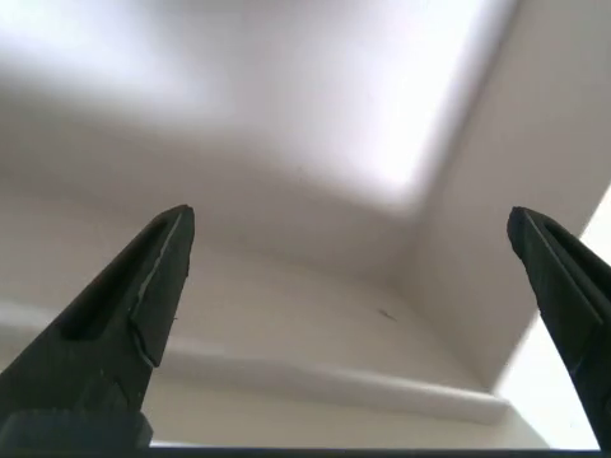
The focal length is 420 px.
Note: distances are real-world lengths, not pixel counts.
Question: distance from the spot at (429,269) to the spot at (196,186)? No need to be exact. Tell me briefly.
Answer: approx 7 inches

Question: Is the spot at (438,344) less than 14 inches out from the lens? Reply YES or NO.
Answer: YES.

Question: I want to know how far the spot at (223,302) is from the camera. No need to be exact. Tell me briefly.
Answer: About 9 inches.

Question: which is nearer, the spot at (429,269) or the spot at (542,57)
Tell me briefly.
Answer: I'd say the spot at (542,57).

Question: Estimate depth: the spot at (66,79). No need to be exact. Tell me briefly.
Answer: Around 10 inches.

